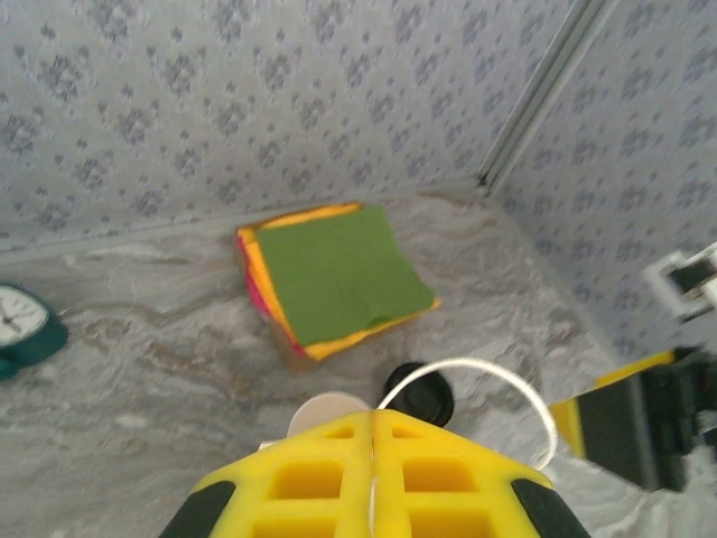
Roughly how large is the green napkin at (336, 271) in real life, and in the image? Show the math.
Real span ≈ 18.8 cm
Edge pixels: (275, 292), (398, 251)
Apparent span = √((398 - 275)² + (292 - 251)²) = 130 px
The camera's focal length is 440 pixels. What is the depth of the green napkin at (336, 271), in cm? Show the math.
Depth = focal length × real span / apparent span = 440 × 18.8 / 130 = 63.6 cm
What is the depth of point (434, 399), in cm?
56.8
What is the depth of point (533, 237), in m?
0.89
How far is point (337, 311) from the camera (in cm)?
55.8
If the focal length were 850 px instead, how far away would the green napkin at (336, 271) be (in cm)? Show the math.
Depth = focal length × real span / apparent span = 850 × 18.8 / 130 = 122.9 cm
